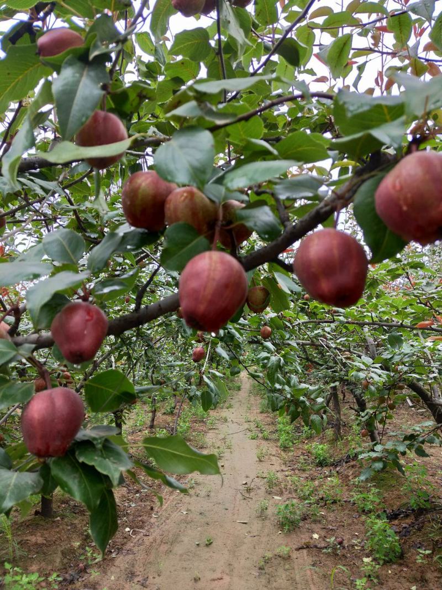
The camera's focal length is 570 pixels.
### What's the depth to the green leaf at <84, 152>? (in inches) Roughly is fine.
Approximately 23 inches.

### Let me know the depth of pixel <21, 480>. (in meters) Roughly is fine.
Depth: 0.76 meters.

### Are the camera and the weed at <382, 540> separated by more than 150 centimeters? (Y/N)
Y

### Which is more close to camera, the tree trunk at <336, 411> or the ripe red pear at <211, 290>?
The ripe red pear is nearer.

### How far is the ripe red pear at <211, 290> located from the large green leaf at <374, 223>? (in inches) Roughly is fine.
About 7 inches.

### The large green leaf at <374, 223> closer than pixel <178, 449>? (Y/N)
Y

